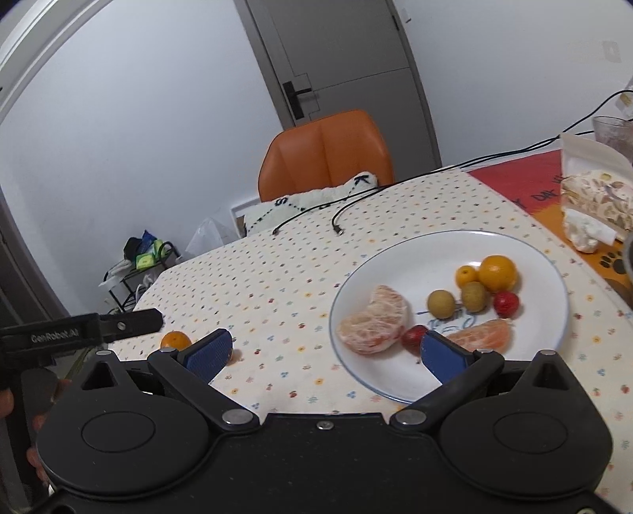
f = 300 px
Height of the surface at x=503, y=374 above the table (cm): 11.7
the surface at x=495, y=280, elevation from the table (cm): 3.0
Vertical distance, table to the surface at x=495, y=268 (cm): 3.8
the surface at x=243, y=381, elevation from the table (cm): 0.0
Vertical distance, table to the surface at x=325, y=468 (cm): 14.9
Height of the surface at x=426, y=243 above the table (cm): 3.3
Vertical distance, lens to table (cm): 20.0
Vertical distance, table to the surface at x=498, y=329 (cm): 2.3
